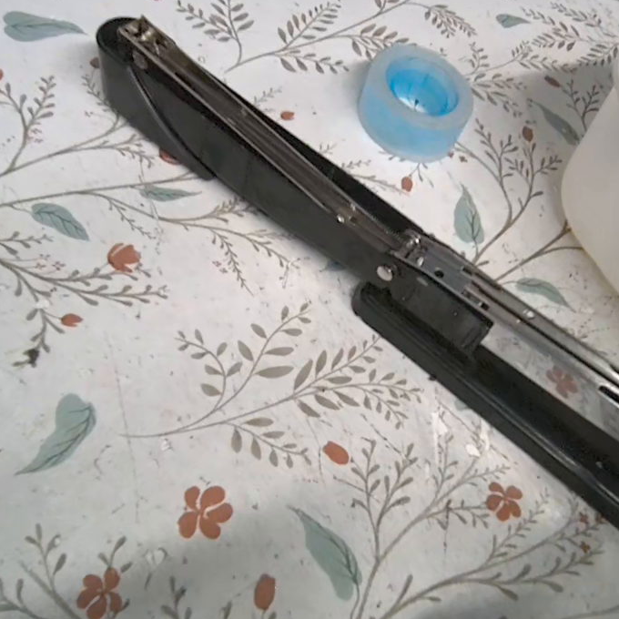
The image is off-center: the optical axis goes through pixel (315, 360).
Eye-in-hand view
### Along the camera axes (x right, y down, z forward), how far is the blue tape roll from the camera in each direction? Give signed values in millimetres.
(44, -118, 293)

